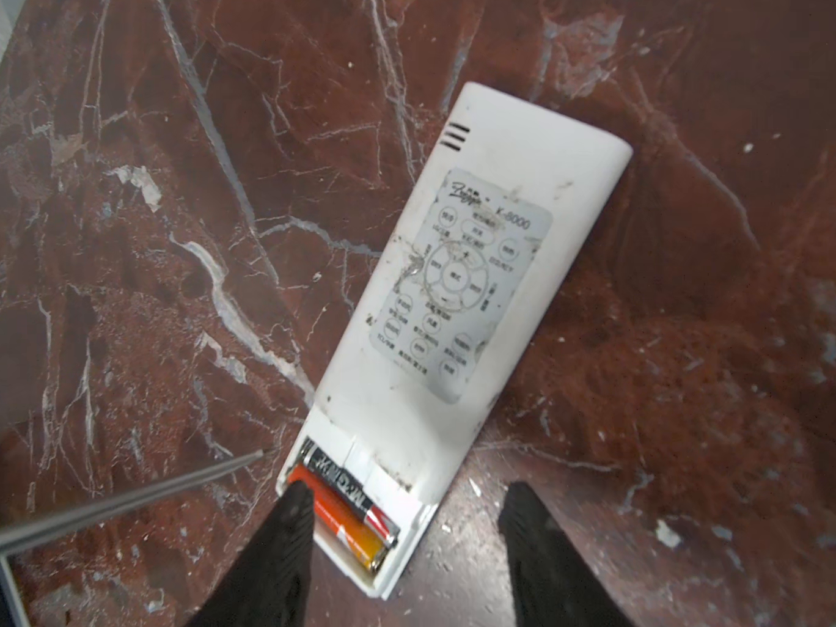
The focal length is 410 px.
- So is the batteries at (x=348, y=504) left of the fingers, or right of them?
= left
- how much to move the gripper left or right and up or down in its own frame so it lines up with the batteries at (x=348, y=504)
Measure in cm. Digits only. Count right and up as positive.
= [-1.7, -4.5]
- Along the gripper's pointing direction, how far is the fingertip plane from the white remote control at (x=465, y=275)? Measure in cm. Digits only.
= 4.8
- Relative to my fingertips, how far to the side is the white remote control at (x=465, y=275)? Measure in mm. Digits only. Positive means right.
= 21
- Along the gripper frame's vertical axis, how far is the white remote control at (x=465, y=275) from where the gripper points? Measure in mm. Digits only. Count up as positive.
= 28
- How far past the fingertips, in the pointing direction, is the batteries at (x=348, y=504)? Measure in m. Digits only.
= 0.030
